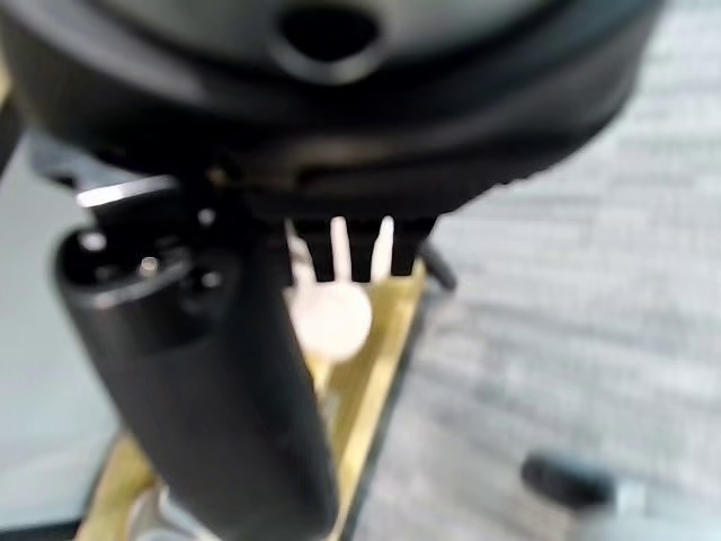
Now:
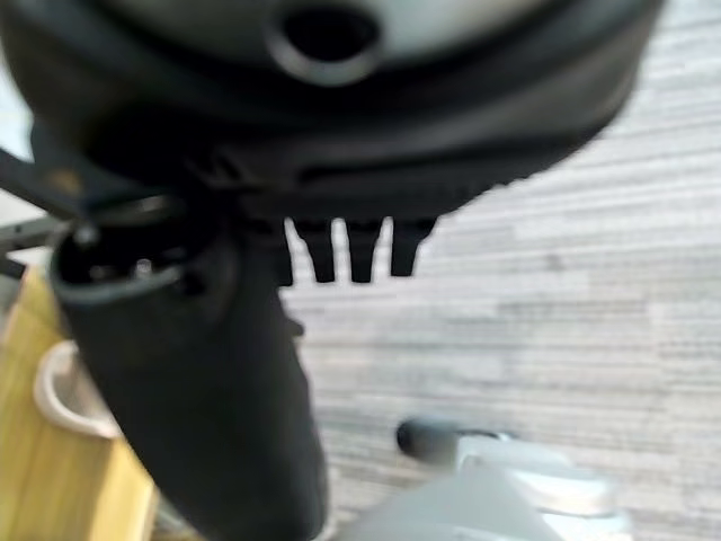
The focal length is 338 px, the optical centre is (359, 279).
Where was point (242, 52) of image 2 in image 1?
on the gripper
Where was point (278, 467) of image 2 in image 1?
on the gripper
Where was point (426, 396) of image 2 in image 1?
[603, 379]
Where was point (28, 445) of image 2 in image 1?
hidden
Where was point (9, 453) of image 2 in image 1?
hidden
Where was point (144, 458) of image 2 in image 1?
on the gripper
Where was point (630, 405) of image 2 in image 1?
out of view
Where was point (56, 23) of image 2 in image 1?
on the gripper
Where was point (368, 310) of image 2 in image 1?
[544, 268]
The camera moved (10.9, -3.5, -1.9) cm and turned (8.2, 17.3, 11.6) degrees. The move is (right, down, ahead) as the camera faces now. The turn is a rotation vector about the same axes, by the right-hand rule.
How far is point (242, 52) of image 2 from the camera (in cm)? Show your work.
Match in image 1: it moves with the camera, so can't triangulate
Depth by eye: about 4.3 cm
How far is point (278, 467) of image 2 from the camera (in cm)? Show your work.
Match in image 1: it moves with the camera, so can't triangulate
Depth by eye: about 10.0 cm
